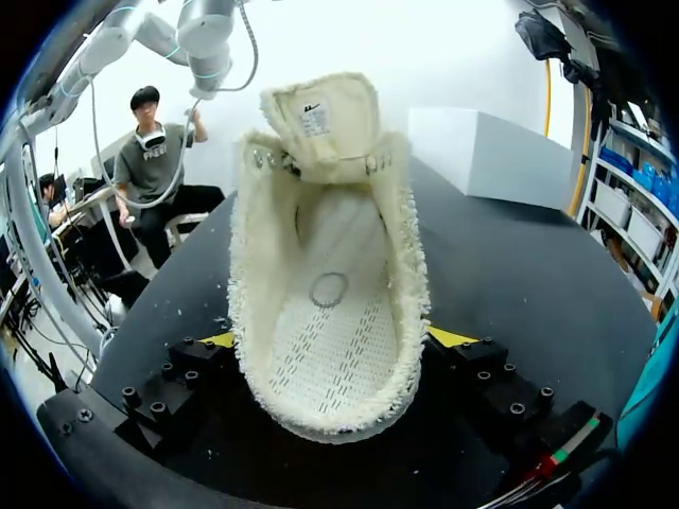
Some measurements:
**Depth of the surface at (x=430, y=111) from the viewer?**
Around 0.411 m.

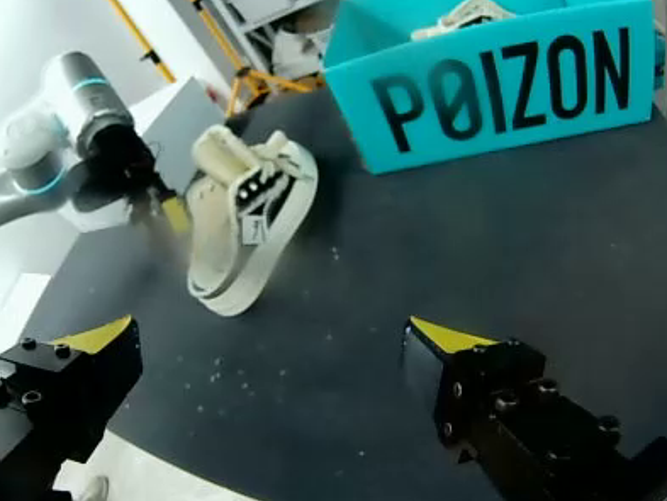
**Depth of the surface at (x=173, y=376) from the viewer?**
Around 0.376 m.

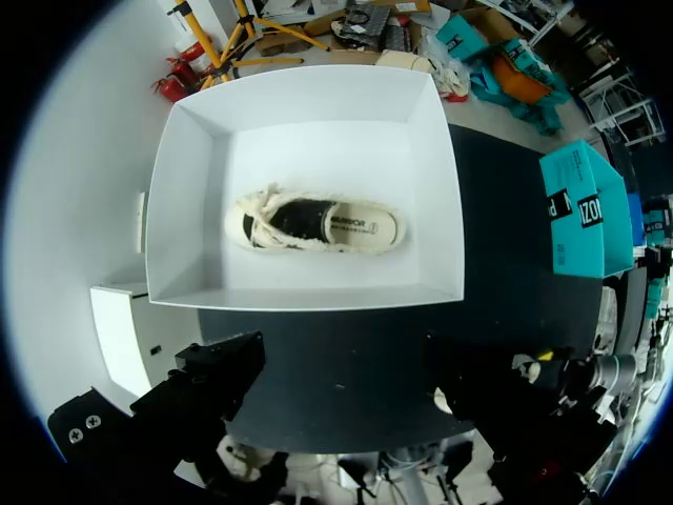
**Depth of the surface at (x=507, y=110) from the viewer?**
Around 1.139 m.

